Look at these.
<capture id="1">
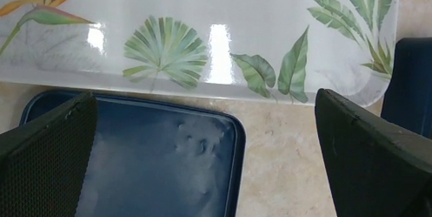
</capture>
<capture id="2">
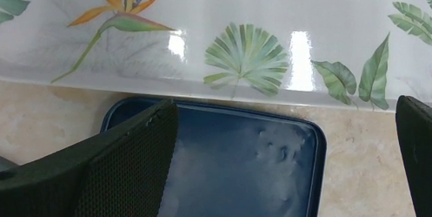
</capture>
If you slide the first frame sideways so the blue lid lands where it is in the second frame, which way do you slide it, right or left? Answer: right
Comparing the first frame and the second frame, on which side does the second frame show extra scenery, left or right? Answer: left
